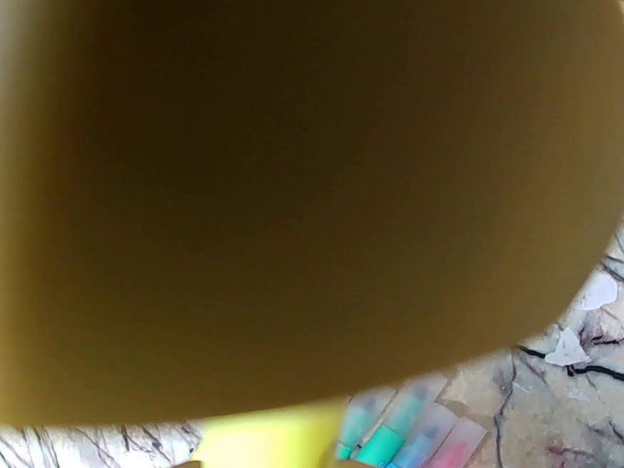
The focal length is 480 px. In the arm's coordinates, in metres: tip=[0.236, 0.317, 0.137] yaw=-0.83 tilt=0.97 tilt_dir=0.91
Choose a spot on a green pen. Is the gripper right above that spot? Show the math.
Green pen: at (420, 393)
Going straight down, the gripper lands at: (351, 436)
Error right in the picture ≈ 0.035 m
Error up in the picture ≈ 0.019 m
Picture right, in the arm's axes = (cos(yaw), sin(yaw)) = (cos(-0.83), sin(-0.83)) = (0.675, -0.738)
Picture up, in the arm's axes = (-sin(yaw), cos(yaw)) = (0.738, 0.675)
Move = error right × picture right + error up × picture up = 0.035 × (0.675, -0.738) + 0.019 × (0.738, 0.675) = (0.038, -0.013) m
Goal = tip + move = (0.236, 0.317) + (0.038, -0.013) = (0.274, 0.304) m
Distance to move = √(0.038² + (-0.013)²) = 0.040 m
Lined up (within 0.02 m)? 0.040 ≥ 0.02, so no
